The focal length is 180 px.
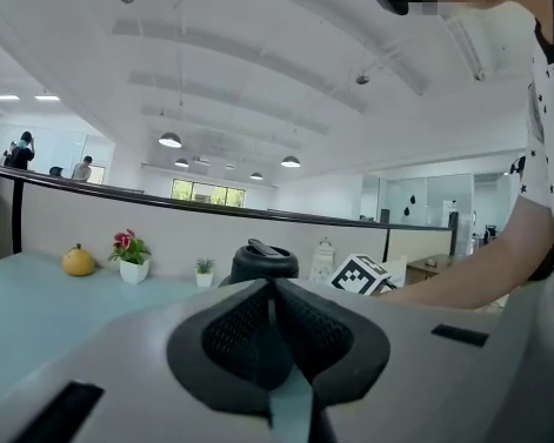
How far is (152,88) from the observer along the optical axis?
2904 millimetres

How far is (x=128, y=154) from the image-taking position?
401.0 cm

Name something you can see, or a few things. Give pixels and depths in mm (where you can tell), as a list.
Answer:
- orange fruit (77, 262)
- kettle (257, 262): 231 mm

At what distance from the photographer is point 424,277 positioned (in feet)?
3.618

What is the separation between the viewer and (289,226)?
72.9 cm

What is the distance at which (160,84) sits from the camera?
2.820 meters

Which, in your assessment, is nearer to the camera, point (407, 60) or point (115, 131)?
point (407, 60)

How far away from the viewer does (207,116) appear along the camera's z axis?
4.248m

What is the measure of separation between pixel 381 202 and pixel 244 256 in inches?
225.12

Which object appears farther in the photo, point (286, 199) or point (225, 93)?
point (286, 199)

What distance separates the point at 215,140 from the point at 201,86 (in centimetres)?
232.7

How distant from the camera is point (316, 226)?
31.14 inches

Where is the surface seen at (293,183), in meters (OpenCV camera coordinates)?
(0.603, -1.352, 6.277)

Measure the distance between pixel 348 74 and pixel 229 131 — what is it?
3579 millimetres

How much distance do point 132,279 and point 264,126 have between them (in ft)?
16.962

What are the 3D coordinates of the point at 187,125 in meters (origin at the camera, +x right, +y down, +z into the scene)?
(-2.773, -2.925, 4.564)

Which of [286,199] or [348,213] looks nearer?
[348,213]

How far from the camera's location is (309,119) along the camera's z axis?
4326 millimetres
